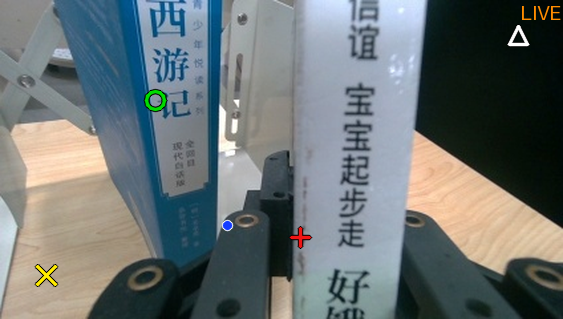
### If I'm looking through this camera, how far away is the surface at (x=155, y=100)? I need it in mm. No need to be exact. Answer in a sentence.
I'd estimate 93mm.

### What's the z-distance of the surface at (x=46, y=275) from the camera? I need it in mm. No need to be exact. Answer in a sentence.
The surface at (x=46, y=275) sits about 201mm away.

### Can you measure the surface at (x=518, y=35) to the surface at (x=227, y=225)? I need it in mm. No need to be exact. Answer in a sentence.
It comes to 1089mm.

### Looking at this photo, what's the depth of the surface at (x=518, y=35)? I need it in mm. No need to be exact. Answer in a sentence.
The surface at (x=518, y=35) sits about 823mm away.

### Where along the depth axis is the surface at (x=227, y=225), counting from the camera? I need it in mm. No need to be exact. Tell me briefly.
72mm from the camera.

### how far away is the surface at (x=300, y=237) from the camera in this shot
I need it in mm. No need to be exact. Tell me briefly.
55mm, roughly.

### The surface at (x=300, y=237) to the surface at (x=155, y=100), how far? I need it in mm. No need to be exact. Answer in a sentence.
I get 68mm.

